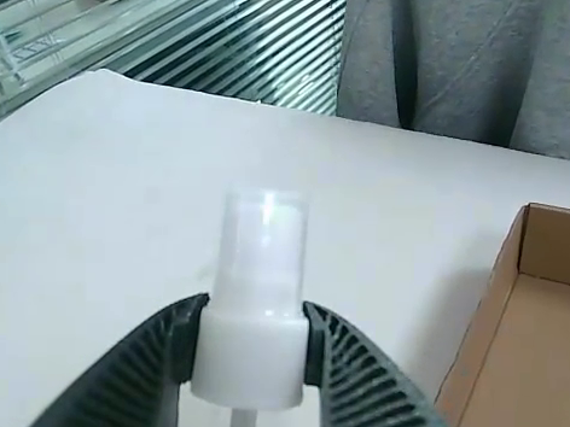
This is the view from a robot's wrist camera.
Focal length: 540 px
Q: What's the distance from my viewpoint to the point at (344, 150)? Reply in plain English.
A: Around 18.0 in.
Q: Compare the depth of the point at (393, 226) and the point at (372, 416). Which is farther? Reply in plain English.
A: It would be the point at (393, 226).
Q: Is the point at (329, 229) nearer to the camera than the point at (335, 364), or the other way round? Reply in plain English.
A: The point at (335, 364) is closer.
